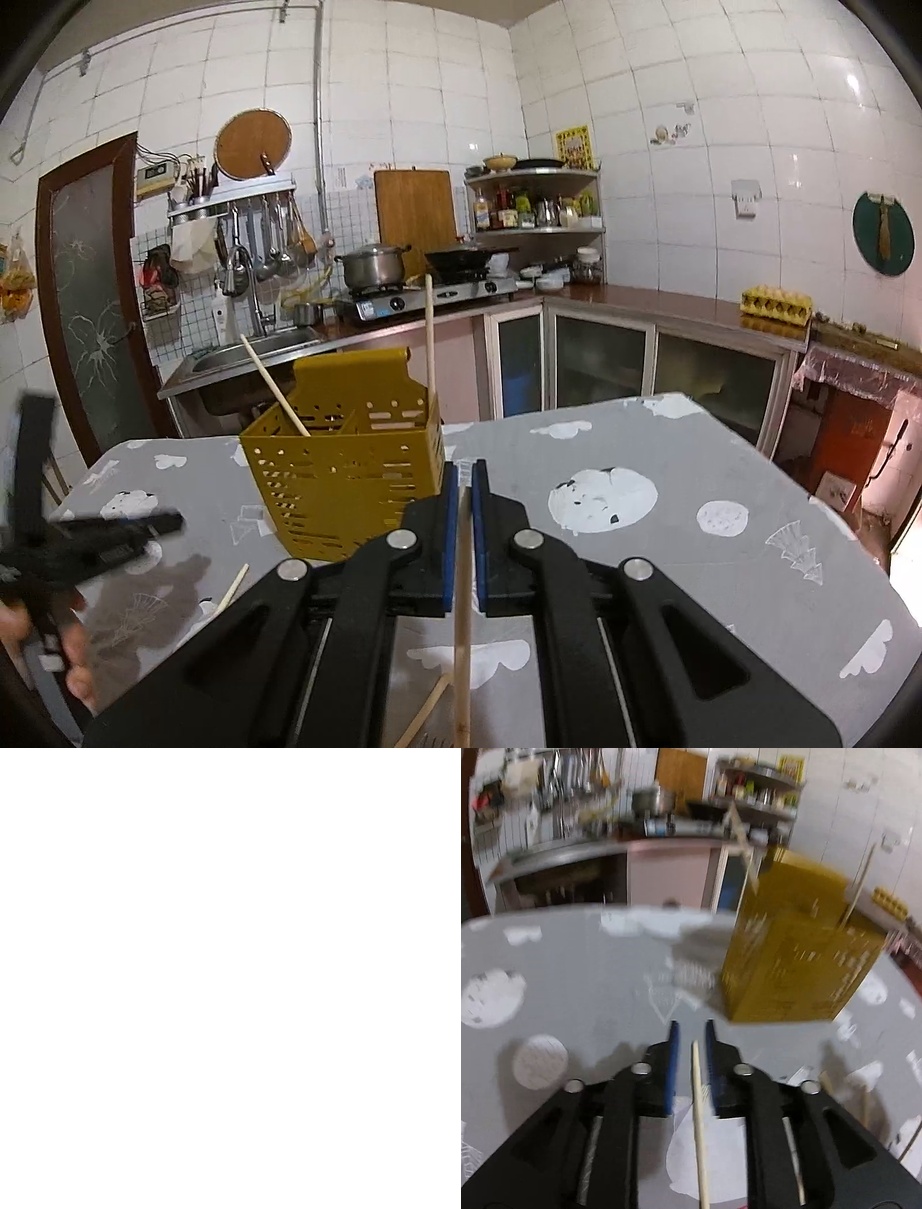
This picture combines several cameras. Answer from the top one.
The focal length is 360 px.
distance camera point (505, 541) Maybe 8.1 centimeters.
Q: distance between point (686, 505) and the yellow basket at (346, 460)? I get 31.0 centimeters.
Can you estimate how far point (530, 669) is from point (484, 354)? Just about 130.7 centimeters.
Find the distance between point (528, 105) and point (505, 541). Approximately 255.5 centimeters.
